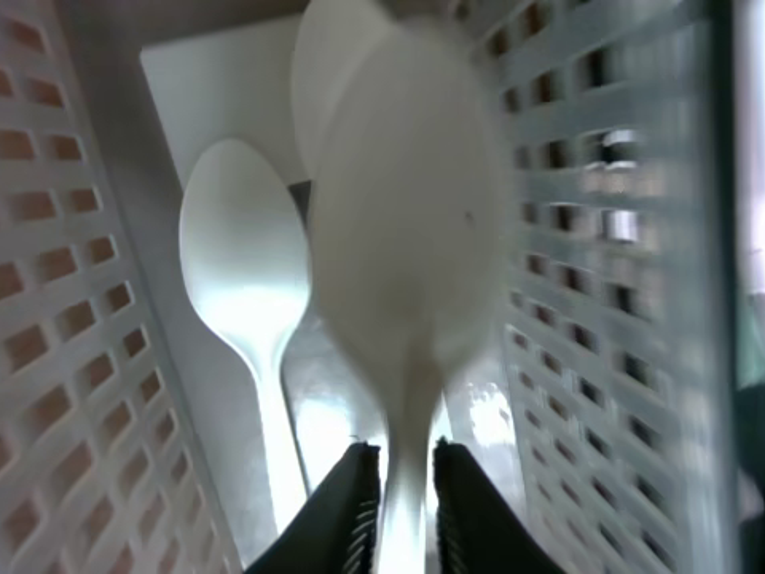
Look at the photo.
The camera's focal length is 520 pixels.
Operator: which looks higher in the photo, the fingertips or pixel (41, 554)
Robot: the fingertips
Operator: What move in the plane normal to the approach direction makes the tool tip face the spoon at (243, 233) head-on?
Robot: 4.7 cm left / 1.8 cm up
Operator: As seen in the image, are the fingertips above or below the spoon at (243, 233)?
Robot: below
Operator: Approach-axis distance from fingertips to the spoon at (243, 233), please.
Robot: ~7.6 cm
